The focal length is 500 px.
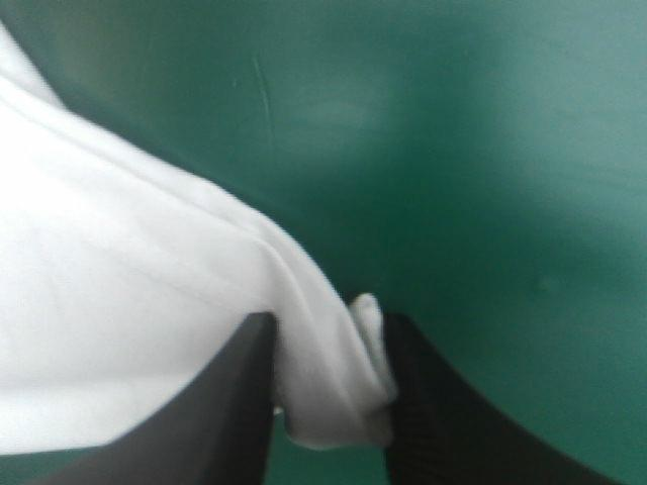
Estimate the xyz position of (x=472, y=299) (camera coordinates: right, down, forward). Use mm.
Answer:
(33, 18, 111)

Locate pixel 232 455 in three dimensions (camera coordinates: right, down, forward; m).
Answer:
(-0.013, 0.033, 0.071)

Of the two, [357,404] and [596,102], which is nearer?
[596,102]

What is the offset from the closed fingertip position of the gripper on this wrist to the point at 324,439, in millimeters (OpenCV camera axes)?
(-1, 22, 2)

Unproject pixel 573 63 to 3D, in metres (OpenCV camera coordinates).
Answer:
(0.045, -0.028, 0.090)

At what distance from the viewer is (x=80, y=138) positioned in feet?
0.39

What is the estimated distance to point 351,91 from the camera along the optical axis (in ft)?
0.33

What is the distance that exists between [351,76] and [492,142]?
0.101ft

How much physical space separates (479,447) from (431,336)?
0.05m

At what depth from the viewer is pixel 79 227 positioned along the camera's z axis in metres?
0.12

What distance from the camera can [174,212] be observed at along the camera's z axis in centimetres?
11.8

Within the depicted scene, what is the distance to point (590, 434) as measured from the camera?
11.6 cm

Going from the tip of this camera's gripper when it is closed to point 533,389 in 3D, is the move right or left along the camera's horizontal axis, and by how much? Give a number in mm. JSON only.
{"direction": "right", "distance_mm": 47}

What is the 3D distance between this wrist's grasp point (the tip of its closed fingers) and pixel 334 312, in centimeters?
1.1

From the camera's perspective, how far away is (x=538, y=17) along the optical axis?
8.9 cm

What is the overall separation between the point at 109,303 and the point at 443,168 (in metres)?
0.09

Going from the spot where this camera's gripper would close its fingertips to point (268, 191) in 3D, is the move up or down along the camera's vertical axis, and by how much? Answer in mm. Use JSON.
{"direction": "up", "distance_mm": 38}

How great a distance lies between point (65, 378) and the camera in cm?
13.9

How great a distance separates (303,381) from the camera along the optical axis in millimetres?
121

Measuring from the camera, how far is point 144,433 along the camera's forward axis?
7.0 cm

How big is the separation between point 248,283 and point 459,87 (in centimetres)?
6.5

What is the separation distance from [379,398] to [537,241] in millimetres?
51

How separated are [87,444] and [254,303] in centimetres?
7.3

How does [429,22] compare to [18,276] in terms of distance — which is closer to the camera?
[429,22]
